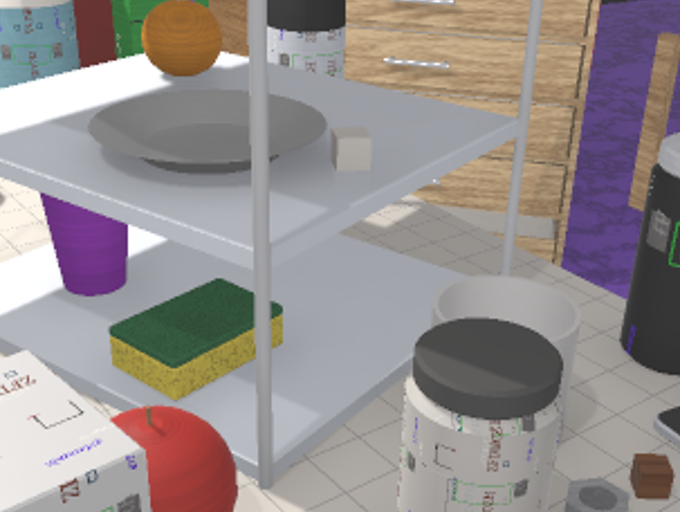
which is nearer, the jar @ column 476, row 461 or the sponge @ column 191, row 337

The jar.

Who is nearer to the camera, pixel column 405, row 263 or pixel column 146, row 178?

Pixel column 146, row 178.

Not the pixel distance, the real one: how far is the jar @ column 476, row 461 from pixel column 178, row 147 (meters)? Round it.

0.29 m.

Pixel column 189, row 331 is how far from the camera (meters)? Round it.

0.61 m.

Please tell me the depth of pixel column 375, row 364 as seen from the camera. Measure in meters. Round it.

0.64 m.

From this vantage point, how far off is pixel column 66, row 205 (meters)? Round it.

0.68 m.

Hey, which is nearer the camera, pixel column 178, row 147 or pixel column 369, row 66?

Pixel column 178, row 147.

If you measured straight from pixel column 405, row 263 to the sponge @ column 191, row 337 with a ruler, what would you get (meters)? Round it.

0.23 m.

